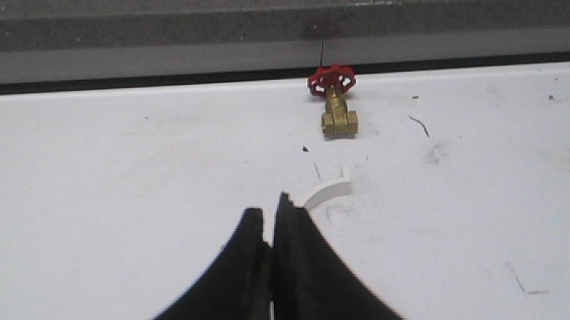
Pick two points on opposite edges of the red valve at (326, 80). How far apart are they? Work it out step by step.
Actual span ≈ 4.8 cm
Endpoints: (309, 83), (354, 76)
Span in pixels = √((354 − 309)² + (83 − 76)²) = 46 px
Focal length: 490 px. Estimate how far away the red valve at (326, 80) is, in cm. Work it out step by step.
Depth = focal length × actual span ÷ span in pixels = 490 × 4.8 ÷ 46 = 51.1 cm
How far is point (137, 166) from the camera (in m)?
0.48
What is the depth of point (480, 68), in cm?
58.2
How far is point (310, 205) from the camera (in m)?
0.44
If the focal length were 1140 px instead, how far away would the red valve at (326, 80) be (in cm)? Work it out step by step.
Depth = focal length × actual span ÷ span in pixels = 1140 × 4.8 ÷ 46 = 119.0 cm
